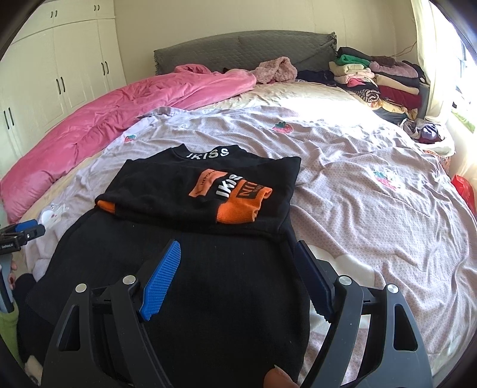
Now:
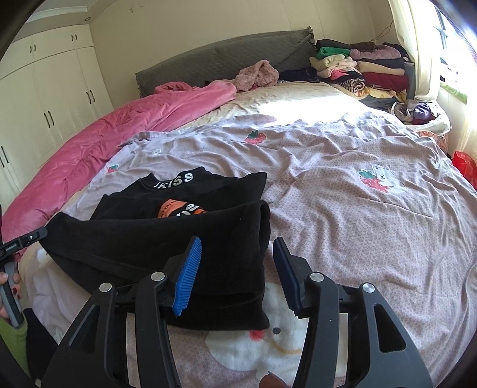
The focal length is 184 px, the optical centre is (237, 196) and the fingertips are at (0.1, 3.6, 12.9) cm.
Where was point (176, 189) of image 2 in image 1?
[212, 161]
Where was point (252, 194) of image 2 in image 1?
[292, 173]
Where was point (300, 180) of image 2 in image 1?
[328, 169]
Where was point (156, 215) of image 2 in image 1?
[196, 181]
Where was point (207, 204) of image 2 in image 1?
[250, 177]
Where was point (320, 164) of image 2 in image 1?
[342, 159]
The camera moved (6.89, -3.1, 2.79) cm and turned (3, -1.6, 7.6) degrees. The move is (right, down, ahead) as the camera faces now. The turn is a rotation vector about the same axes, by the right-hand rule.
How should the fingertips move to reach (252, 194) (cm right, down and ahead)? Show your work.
Same point in image 1: (292, 173)
Lens distortion: small
Without the rotation = (292, 173) rotated by (-3, 1.6, -7.6) degrees = (294, 175)
Disparity in x = 294 - 252 = 42 px
Pixels from centre = 294 - 237 = 57 px
Depth = (focal length * move right - pixels from centre * move ahead) / disparity = (184 * 6.89 - 57 * 2.79) / 42 = (1267.76 - 159.03) / 42 = 1108.73 / 42 = 26.4 cm
Right of the camera = (x - centre x) * depth / focal length = (252 - 237) * 26.4 / 184 = 2.2 cm
Down from the camera = (y - centre y) * depth / focal length = (194 - 196) * 26.4 / 184 = -0.3 cm
Offset = (right, down, depth) - fingertips = (2.2, -0.3, 26.4) - (0.1, 3.6, 12.9) = (2.1, -3.9, 13.5) cm
Between the fingers? no
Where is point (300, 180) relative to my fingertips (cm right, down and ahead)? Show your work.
Same point in image 1: (328, 169)
Lens distortion: too large to triangulate
Depth ≈ 27.0 cm
Right of the camera ≈ 9.8 cm
Down from the camera ≈ -2.5 cm
Offset = (right, down, depth) - fingertips = (9.8, -2.5, 27.0) - (0.1, 3.6, 12.9) = (9.7, -6.1, 14.1) cm
Between the fingers? no
